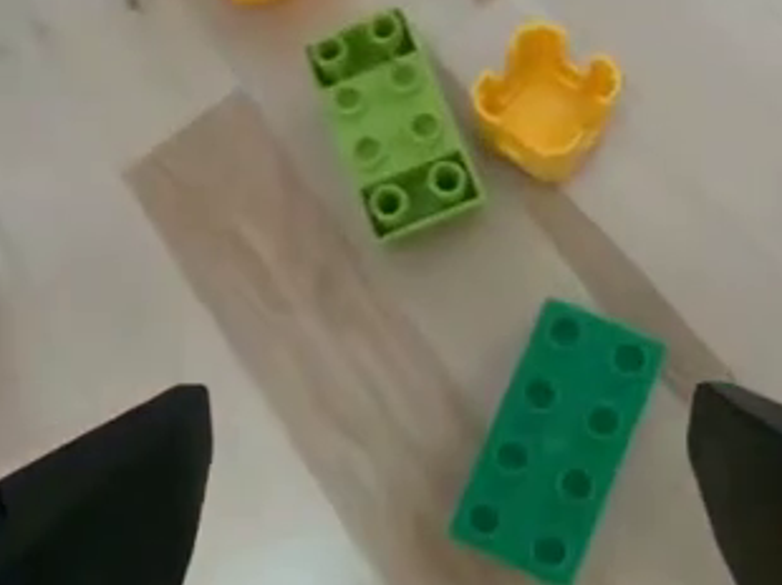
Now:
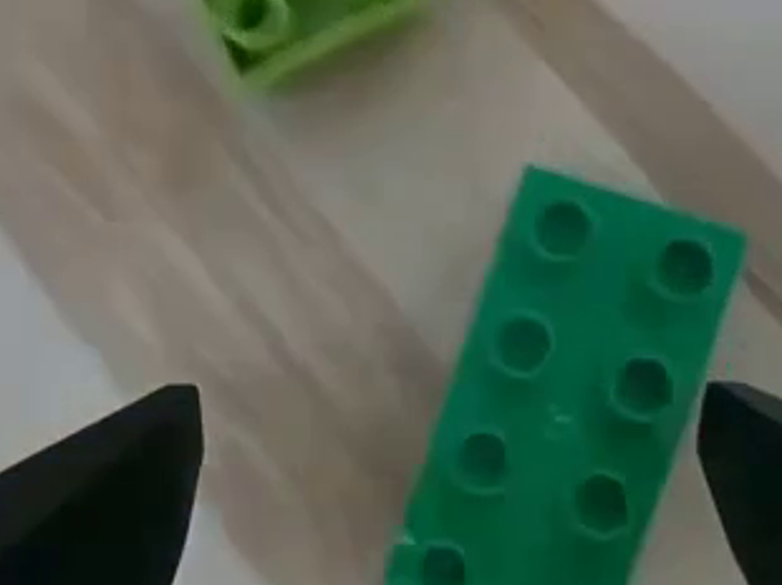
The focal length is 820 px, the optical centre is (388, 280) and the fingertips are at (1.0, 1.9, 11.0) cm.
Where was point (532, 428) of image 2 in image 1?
[542, 440]
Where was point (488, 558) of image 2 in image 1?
[511, 512]
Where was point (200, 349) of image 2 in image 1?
[329, 395]
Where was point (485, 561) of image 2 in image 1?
[510, 513]
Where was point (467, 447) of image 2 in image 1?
[504, 449]
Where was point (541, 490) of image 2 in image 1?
[544, 475]
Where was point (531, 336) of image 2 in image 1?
[544, 390]
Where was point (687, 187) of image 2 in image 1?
[628, 317]
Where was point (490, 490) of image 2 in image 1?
[516, 473]
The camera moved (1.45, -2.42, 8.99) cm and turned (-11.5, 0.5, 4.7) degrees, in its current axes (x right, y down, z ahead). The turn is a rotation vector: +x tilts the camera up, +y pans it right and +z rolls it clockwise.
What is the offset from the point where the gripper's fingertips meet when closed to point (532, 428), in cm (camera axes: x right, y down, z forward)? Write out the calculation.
Same point in image 1: (542, 440)
Lens distortion: small
With the camera's turn undone = (542, 440) rotated by (11.5, -0.5, -4.7) degrees = (538, 261)
Shift in y = 261 - 428 = -167 px
Pixels from centre = 261 - 280 = -19 px
Depth = (focal length * move down - pixels from centre * move ahead) / shift = (820 * (-2.42) - (-19) * 8.99) / (-167) = (-1984.4 - (-170.81)) / (-167) = -1813.59 / (-167) = 10.9 cm
Right of the camera = (x - centre x) * depth / focal length = (532 - 388) * 10.9 / 820 = 1.9 cm
Down from the camera = (y - centre y) * depth / focal length = (428 - 280) * 10.9 / 820 = 2.0 cm
From the fingertips = (right, down, depth) - fingertips = (1.9, 2.0, 10.9) - (1.0, 1.9, 11.0) = (0.9, 0.1, -0.1) cm
Between the fingers? yes
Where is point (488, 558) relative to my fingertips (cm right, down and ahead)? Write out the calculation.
Same point in image 1: (511, 512)
Lens distortion: small
With the camera's turn undone = (511, 512) rotated by (11.5, -0.5, -4.7) degrees = (511, 332)
Shift in y = 332 - 558 = -226 px
Pixels from centre = 332 - 280 = 52 px
Depth = (focal length * move down - pixels from centre * move ahead) / shift = (820 * (-2.42) - 52 * 8.99) / (-226) = (-1984.4 - 467.48) / (-226) = -2451.88 / (-226) = 10.8 cm
Right of the camera = (x - centre x) * depth / focal length = (488 - 388) * 10.8 / 820 = 1.3 cm
Down from the camera = (y - centre y) * depth / focal length = (558 - 280) * 10.8 / 820 = 3.7 cm
From the fingertips = (right, down, depth) - fingertips = (1.3, 3.7, 10.8) - (1.0, 1.9, 11.0) = (0.3, 1.8, -0.2) cm
Between the fingers? maybe
